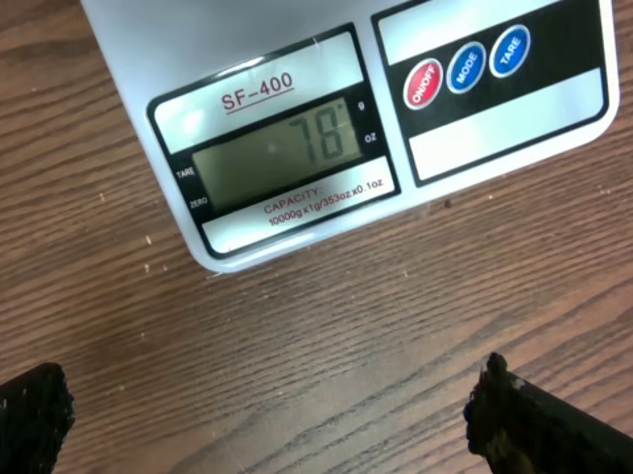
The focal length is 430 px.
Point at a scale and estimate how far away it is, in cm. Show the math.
Pixel: (323, 111)
Edges: (139, 136), (596, 136)
Size in the image = 596 - 139 = 457 px
Actual size: about 15.2 cm
Distance = focal length * actual size / size in the image = 430 * 15.2 / 457 = 14.3 cm
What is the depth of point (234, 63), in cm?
12.9
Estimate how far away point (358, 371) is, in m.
0.173
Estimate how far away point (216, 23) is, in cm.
12.6
